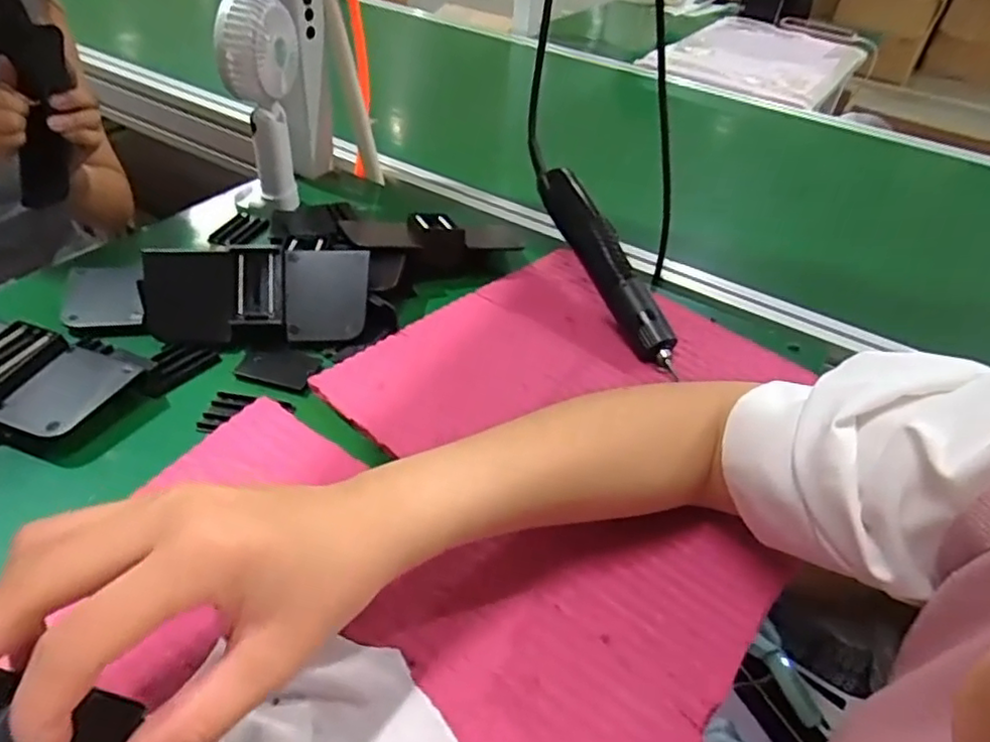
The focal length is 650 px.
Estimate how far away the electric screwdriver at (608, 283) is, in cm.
55.4
